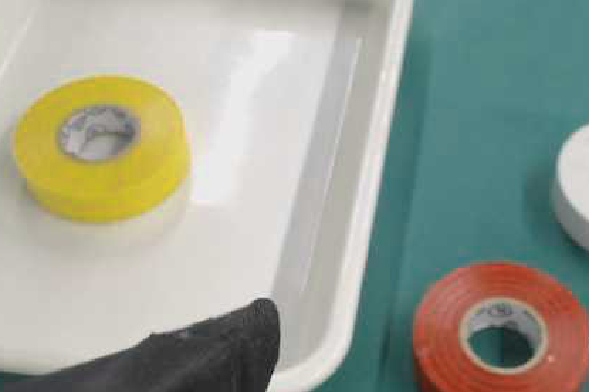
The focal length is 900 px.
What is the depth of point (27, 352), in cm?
31.9
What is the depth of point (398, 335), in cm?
38.3
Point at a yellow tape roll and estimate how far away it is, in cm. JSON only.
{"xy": [100, 145], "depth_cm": 42.2}
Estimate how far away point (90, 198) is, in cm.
38.7
